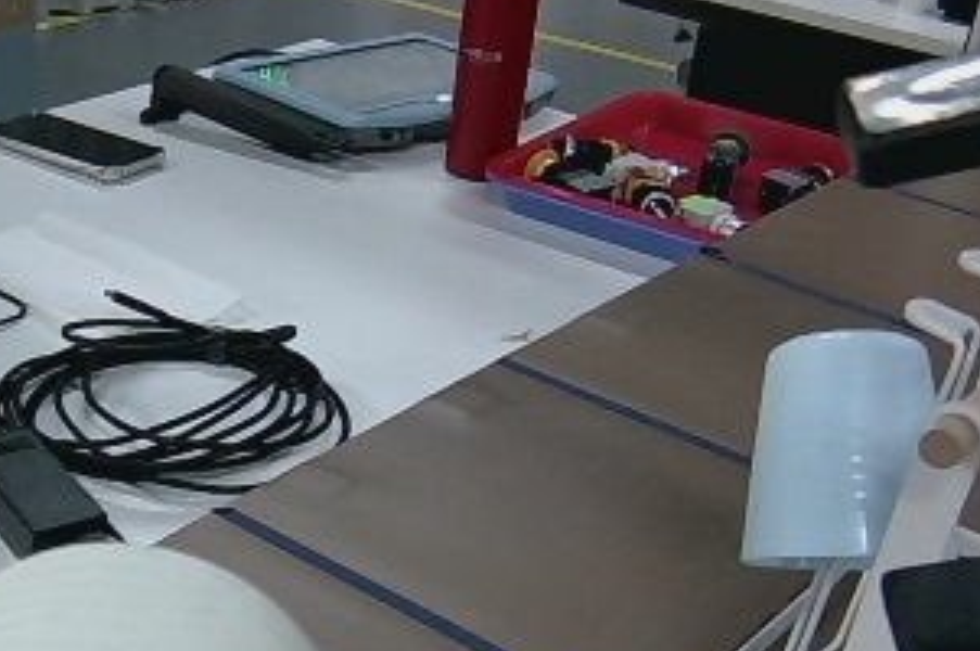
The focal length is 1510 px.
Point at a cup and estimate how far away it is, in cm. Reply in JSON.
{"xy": [848, 395], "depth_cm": 55.4}
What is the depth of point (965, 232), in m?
1.121
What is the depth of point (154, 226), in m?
1.227
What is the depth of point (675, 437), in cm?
82.5
